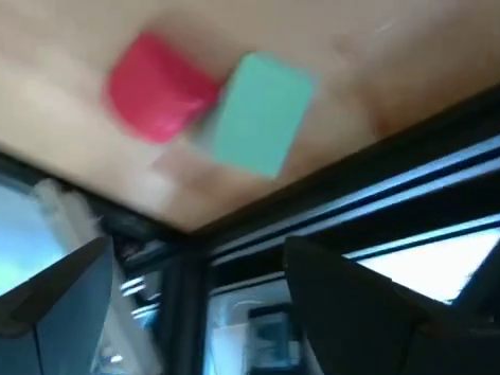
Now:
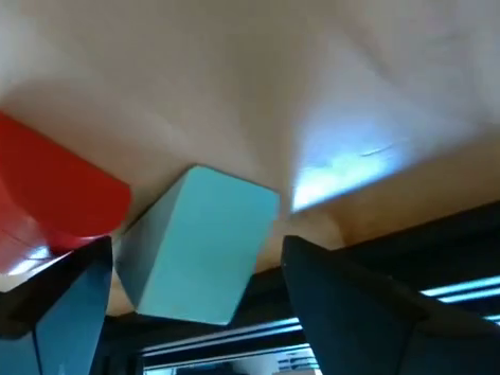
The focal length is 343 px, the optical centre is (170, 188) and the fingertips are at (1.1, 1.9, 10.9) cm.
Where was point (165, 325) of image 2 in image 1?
[223, 231]
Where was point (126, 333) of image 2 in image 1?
[196, 245]
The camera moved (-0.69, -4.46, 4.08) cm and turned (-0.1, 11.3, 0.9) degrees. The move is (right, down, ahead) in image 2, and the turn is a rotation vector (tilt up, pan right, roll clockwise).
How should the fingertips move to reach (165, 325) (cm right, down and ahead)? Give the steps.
Match in image 1: (223, 231)
Lens distortion: small
Corrected for the turn = (223, 231) rotated by (0.1, -11.3, -0.9) degrees = (156, 230)
Disparity in y = 230 - 325 = -95 px
Pixels from centre = 230 - 188 = 42 px
Depth = (focal length * move down - pixels from centre * move ahead) / disparity = (343 * (-4.46) - 42 * 4.08) / (-95) = (-1529.78 - 171.36) / (-95) = -1701.14 / (-95) = 17.9 cm
Right of the camera = (x - centre x) * depth / focal length = (165 - 170) * 17.9 / 343 = -0.3 cm
Down from the camera = (y - centre y) * depth / focal length = (325 - 188) * 17.9 / 343 = 7.1 cm
Offset = (right, down, depth) - fingertips = (-0.3, 7.1, 17.9) - (1.1, 1.9, 10.9) = (-1.4, 5.2, 7.0) cm
Would closing now pinch that exact spot? no
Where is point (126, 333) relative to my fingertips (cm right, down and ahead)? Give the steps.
Match in image 1: (196, 245)
Lens distortion: small
Corrected for the turn = (196, 245) rotated by (0.1, -11.3, -0.9) degrees = (129, 245)
Disparity in y = 245 - 333 = -88 px
Pixels from centre = 245 - 188 = 57 px
Depth = (focal length * move down - pixels from centre * move ahead) / disparity = (343 * (-4.46) - 57 * 4.08) / (-88) = (-1529.78 - 232.56) / (-88) = -1762.34 / (-88) = 20.0 cm
Right of the camera = (x - centre x) * depth / focal length = (126 - 170) * 20.0 / 343 = -2.6 cm
Down from the camera = (y - centre y) * depth / focal length = (333 - 188) * 20.0 / 343 = 8.5 cm
Offset = (right, down, depth) - fingertips = (-2.6, 8.5, 20.0) - (1.1, 1.9, 10.9) = (-3.7, 6.6, 9.1) cm
Would closing now pinch that exact spot? no
